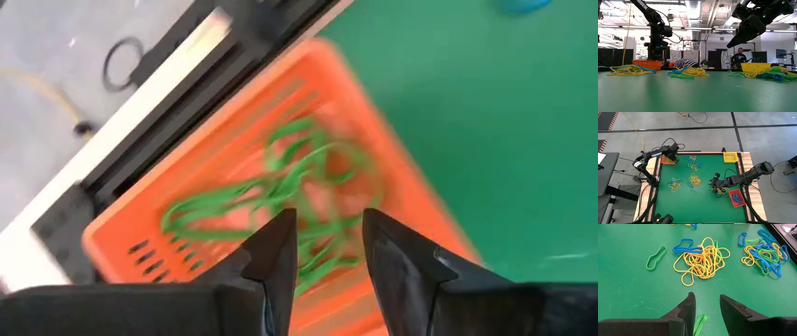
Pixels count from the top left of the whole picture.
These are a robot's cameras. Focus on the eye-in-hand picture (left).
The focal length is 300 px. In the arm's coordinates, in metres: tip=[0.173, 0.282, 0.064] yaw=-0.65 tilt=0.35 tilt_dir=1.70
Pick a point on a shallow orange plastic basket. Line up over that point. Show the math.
Shallow orange plastic basket: at (224, 153)
Going straight down, the gripper lands at: (347, 193)
Offset right in the picture ≈ -0.060 m
Offset up in the picture ≈ 0.023 m
Picture right, in the arm's axes = (cos(yaw), sin(yaw)) = (cos(-0.65), sin(-0.65)) = (0.796, -0.605)
Picture up, in the arm's axes = (-sin(yaw), cos(yaw)) = (0.605, 0.796)
Move = offset right × picture right + offset up × picture up = -0.060 × (0.796, -0.605) + 0.023 × (0.605, 0.796) = (-0.034, 0.055) m
Target = tip + move = (0.173, 0.282) + (-0.034, 0.055) = (0.139, 0.337) m
Length of the move = √((-0.034)² + 0.055²) = 0.065 m
Lined up to begin with (within 0.02 m)? 0.065 ≥ 0.02, so no
